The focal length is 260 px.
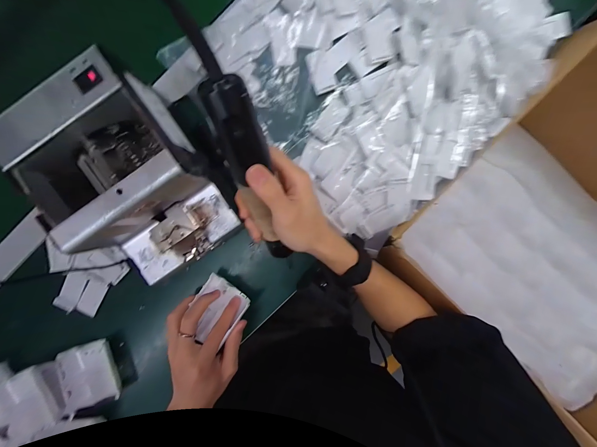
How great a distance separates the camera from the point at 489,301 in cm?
53.2

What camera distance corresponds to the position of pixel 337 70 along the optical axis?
1.112 feet

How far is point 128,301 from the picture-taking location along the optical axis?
36.4 cm

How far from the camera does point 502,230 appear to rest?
52.9 centimetres

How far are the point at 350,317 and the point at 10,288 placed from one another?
552 mm

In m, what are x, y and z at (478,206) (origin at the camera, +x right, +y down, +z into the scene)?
(0.364, -0.035, 0.525)

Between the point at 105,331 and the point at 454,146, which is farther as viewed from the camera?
the point at 105,331

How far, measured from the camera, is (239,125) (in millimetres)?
199

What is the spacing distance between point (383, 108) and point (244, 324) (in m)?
0.318

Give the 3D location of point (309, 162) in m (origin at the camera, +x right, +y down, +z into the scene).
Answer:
(0.015, -0.079, 0.336)

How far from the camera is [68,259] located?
353 millimetres

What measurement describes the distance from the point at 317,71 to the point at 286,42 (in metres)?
0.056

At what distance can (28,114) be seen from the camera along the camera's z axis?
20.8 cm

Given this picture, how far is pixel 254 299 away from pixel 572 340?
687mm

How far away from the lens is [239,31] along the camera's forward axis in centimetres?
33.4

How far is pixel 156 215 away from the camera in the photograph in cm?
26.5

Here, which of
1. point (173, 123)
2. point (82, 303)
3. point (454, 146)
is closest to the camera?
point (173, 123)

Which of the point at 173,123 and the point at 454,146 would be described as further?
the point at 454,146

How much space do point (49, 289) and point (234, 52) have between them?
1.307 ft

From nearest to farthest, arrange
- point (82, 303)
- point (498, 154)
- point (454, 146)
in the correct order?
point (454, 146), point (82, 303), point (498, 154)

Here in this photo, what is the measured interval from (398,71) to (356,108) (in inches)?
2.46

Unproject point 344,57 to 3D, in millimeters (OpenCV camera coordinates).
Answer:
(60, -217, 338)

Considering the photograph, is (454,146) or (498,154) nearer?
(454,146)
